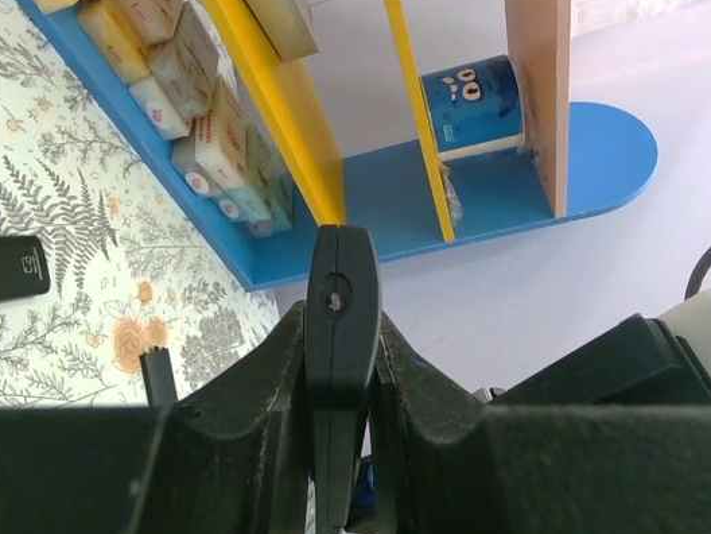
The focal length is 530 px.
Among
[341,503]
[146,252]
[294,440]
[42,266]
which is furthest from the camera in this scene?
[146,252]

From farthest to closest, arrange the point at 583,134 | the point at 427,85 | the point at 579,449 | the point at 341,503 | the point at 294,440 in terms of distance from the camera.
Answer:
the point at 583,134 > the point at 427,85 > the point at 341,503 > the point at 294,440 > the point at 579,449

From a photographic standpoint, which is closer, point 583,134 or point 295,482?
point 295,482

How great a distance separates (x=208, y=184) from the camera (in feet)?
1.85

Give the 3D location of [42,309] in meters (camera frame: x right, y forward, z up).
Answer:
(-0.210, 0.348, -0.028)

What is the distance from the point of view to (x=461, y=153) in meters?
0.60

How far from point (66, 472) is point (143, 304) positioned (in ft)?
1.52

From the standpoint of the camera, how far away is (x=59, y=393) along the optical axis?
1.143 feet

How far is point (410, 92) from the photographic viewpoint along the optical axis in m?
0.47

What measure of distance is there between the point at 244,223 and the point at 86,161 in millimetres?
281

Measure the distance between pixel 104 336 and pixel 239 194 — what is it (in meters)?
0.24

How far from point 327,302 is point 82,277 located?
0.36m

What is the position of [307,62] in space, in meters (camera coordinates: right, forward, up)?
(-0.077, 0.842, 0.329)

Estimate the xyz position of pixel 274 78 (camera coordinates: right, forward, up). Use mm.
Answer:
(-79, 504, 181)

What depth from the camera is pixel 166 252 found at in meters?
0.52

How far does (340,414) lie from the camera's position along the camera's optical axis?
0.307 feet

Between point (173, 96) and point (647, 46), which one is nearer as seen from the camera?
point (173, 96)

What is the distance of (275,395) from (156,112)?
486 millimetres

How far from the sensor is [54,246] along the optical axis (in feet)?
1.22

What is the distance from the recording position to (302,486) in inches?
3.76

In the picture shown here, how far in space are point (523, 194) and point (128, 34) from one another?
0.46 meters

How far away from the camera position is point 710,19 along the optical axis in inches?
28.84

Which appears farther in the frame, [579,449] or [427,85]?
[427,85]
